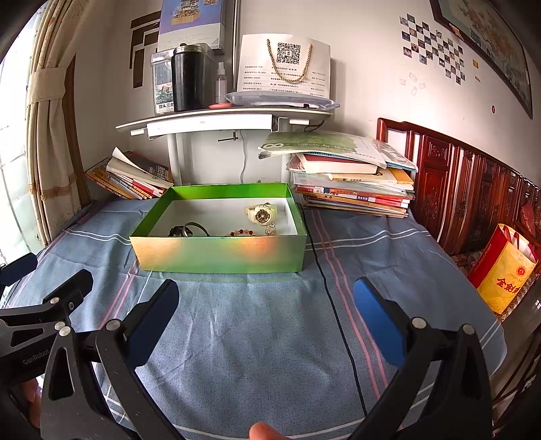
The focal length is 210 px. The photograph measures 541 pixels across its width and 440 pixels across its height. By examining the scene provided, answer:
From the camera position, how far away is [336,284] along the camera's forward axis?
30.1 cm

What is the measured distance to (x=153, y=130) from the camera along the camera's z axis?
0.336 meters

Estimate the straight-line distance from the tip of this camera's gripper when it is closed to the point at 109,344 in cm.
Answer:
10.0

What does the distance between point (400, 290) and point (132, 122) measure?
23.44 inches

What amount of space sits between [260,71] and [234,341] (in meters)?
0.557

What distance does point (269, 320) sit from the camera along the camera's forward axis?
250mm

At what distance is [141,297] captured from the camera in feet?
0.872

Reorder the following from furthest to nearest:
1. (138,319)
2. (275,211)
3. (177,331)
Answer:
(275,211)
(177,331)
(138,319)

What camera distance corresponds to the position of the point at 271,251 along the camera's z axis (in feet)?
0.985

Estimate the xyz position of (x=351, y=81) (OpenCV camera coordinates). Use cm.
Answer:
(27.6, -45.5, 52.9)

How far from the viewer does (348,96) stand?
0.558 m

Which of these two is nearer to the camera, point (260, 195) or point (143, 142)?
point (260, 195)

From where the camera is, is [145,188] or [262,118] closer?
[262,118]

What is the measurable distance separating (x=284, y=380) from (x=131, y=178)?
0.614 metres

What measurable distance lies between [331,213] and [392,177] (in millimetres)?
184

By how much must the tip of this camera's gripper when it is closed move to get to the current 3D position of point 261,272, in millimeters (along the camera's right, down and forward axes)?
(-10, 45, 192)

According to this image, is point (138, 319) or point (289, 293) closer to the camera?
point (138, 319)

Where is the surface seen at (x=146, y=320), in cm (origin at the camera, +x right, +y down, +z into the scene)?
(-5.0, 4.1, 6.8)

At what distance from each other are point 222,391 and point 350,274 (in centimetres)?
25.6

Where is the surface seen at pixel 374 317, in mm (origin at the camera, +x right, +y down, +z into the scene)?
(50, 45, 80)

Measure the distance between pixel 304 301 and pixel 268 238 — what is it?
10.3 cm

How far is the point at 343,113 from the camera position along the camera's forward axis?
0.591 metres

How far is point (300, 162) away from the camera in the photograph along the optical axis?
487 mm

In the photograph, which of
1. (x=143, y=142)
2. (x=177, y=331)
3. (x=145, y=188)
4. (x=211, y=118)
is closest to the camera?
(x=177, y=331)

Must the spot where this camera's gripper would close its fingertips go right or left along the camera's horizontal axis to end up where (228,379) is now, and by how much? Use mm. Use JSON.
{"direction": "left", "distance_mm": 43}

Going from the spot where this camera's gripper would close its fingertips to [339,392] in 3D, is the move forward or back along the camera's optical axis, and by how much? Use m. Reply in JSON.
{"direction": "forward", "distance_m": 0.027}

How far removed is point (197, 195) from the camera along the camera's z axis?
0.461 meters
